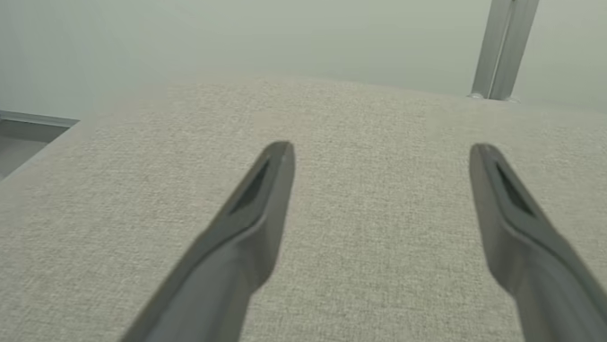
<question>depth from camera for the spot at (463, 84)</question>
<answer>From the lens, the spot at (463, 84) is about 75 centimeters away.</answer>
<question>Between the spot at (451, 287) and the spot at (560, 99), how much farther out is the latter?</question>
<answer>The camera's distance to the spot at (560, 99) is greater than its distance to the spot at (451, 287) by 48 centimeters.</answer>
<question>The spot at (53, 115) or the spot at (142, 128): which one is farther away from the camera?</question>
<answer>Of the spot at (53, 115) and the spot at (142, 128), the camera is farther from the spot at (53, 115).</answer>
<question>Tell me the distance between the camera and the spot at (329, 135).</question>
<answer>In camera coordinates, the spot at (329, 135) has a depth of 37 centimeters.</answer>
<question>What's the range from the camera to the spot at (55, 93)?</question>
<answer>The depth at the spot at (55, 93) is 95 centimeters.</answer>
